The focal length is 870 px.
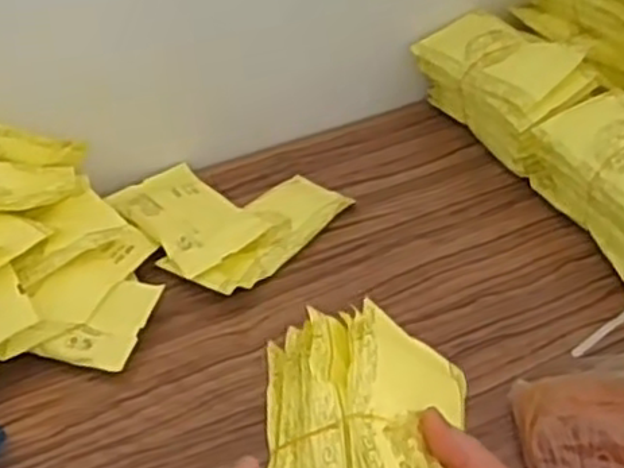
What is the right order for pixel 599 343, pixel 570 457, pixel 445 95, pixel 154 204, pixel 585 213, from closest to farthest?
1. pixel 570 457
2. pixel 599 343
3. pixel 585 213
4. pixel 154 204
5. pixel 445 95

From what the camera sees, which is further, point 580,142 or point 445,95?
point 445,95

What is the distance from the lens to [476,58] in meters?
0.810

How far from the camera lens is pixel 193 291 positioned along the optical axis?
71.6cm

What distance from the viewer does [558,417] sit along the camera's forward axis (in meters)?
0.551

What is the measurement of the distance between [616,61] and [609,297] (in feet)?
0.813

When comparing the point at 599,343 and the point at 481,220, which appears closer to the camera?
the point at 599,343

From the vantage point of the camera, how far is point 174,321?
70.3 centimetres

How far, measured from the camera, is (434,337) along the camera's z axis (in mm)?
652

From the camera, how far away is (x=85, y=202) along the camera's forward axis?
30.30 inches

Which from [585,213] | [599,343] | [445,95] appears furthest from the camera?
[445,95]

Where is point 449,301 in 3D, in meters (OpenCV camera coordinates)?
(0.108, 0.053, 0.680)

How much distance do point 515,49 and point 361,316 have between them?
0.415 meters

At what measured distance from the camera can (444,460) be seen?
439mm

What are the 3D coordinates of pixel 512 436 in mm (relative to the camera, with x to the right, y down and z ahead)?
(132, 133, 570)

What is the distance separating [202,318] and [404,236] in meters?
0.186

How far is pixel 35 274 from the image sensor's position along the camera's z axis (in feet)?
2.230

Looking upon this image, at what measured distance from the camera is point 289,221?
2.490 ft

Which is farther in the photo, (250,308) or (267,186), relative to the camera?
(267,186)

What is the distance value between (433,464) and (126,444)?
253 mm

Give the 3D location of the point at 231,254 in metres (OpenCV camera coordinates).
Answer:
(-0.066, 0.017, 0.719)

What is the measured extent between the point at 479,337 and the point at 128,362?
0.261 meters

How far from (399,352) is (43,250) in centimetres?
34.7
